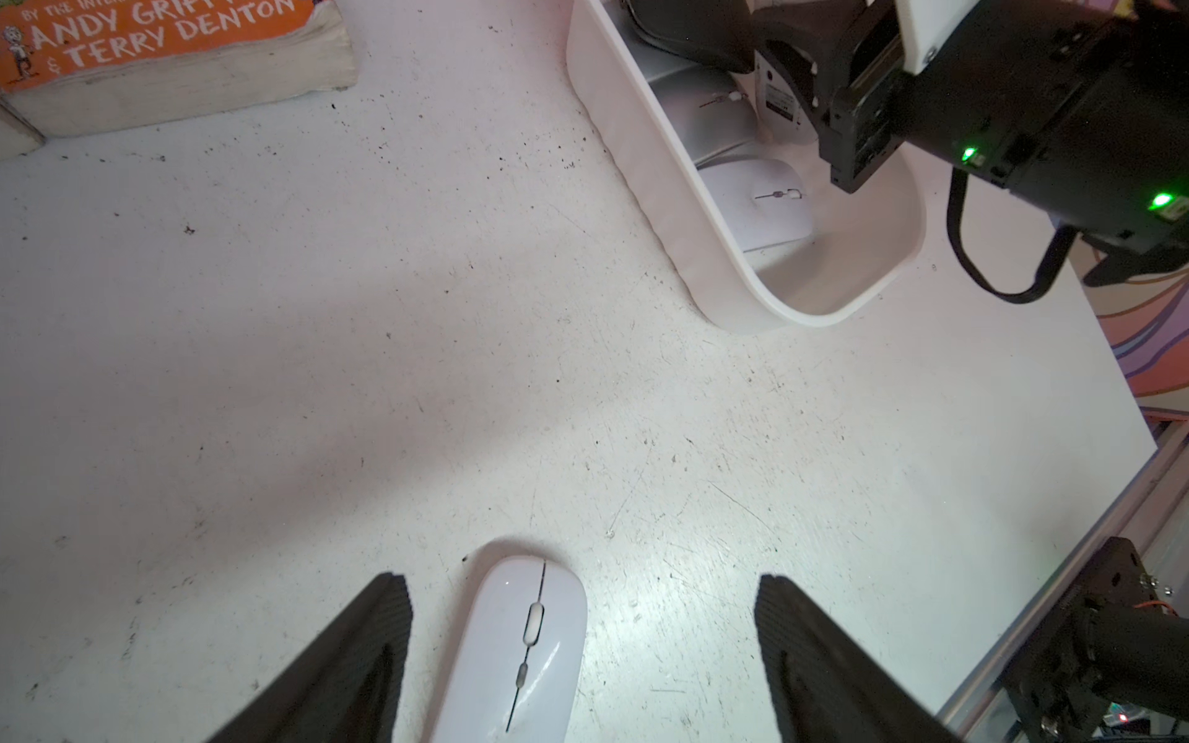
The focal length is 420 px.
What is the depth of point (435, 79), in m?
0.24
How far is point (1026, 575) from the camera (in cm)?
32.6
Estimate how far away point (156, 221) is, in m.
0.19
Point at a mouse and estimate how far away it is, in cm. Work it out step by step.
Position in the image: (518, 664)
Edge pixels: (460, 642), (577, 679)
Size in the image = √((577 − 460)² + (679 − 642)²) = 123 px
Actual size ≈ 5.5 cm
Distance from the camera = focal length × actual size / size in the image = 420 × 5.5 / 123 = 18.8 cm
